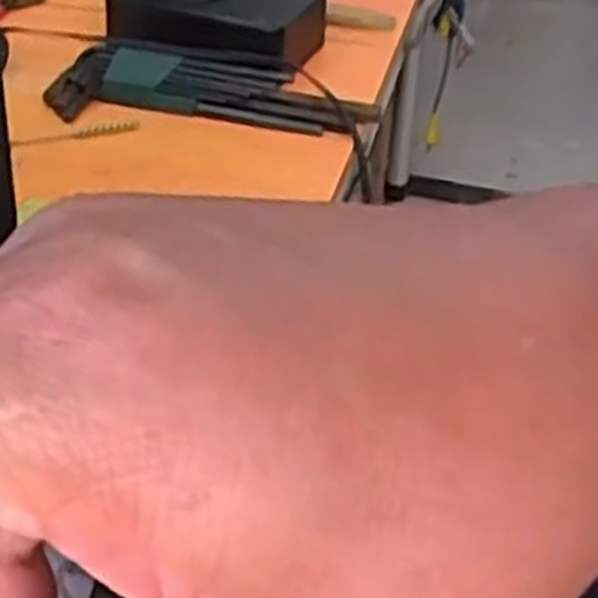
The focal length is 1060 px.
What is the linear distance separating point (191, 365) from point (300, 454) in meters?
0.016

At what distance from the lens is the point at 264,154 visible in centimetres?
55.9

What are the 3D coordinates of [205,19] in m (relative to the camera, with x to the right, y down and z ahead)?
(-0.053, -0.160, 0.597)

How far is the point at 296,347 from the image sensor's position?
12.7 centimetres

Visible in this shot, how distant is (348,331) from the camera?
5.13 inches

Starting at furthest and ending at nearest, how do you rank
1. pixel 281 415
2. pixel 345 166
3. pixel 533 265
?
1. pixel 345 166
2. pixel 533 265
3. pixel 281 415

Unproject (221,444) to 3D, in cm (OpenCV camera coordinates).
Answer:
(-0.9, 1.6, 12.2)

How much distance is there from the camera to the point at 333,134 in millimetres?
570

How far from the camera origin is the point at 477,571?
0.134m

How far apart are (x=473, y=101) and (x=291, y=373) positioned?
142.3 centimetres

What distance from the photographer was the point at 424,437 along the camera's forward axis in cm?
13.1

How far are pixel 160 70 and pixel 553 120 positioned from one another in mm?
1131

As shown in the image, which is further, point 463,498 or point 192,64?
point 192,64

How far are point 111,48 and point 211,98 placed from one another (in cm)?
7.0

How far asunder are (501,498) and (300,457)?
26mm

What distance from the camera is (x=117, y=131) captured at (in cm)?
56.4

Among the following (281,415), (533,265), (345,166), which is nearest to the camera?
(281,415)

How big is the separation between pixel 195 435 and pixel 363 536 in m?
0.024

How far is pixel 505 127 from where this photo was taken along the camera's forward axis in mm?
1535

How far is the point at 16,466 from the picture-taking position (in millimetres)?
121

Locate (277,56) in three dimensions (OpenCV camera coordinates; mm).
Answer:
(-12, -134, 581)

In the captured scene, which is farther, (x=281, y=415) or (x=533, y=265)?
(x=533, y=265)

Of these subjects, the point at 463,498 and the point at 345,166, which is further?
the point at 345,166
